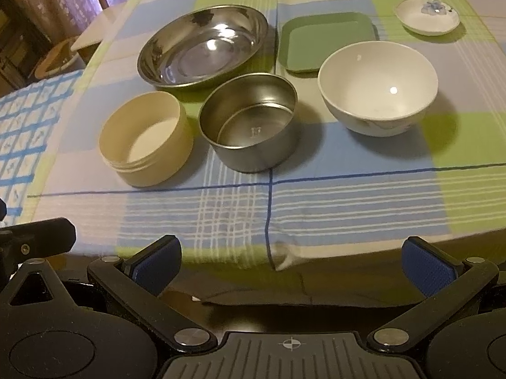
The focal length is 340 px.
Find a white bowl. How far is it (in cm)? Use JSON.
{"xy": [377, 87], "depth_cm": 36.6}
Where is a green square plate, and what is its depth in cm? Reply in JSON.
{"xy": [325, 40], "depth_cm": 47.7}
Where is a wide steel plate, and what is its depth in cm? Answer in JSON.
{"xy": [203, 47], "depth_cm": 52.0}
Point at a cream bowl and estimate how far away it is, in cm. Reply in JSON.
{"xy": [145, 137], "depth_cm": 42.5}
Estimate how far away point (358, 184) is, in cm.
33.5
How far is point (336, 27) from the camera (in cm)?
49.3
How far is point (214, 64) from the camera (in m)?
0.487
